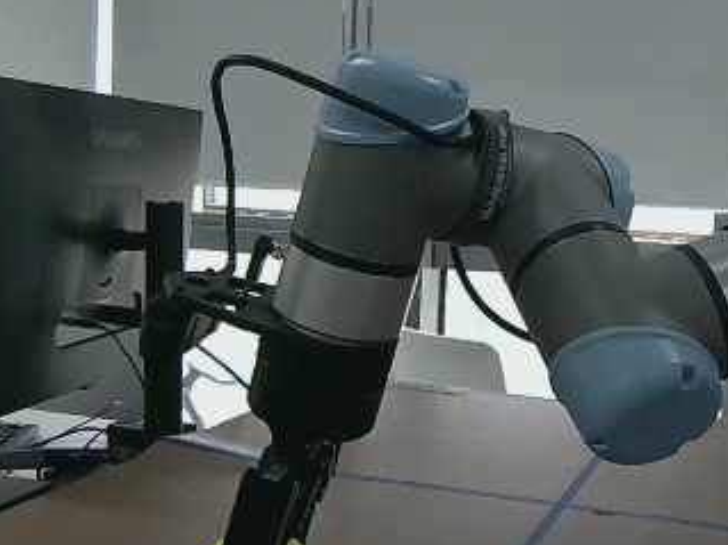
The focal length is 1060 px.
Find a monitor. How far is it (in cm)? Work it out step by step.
Position in the image: (51, 179)
Edges: (43, 401), (76, 88)
Apparent size = sqrt((76 - 43)^2 + (401 - 88)^2) = 315 px
Actual size: about 31.3 cm
Distance = focal length * actual size / apparent size = 1060 * 31.3 / 315 = 105.3 cm
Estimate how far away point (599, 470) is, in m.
1.012
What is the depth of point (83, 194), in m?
1.095
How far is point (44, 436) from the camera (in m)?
1.261
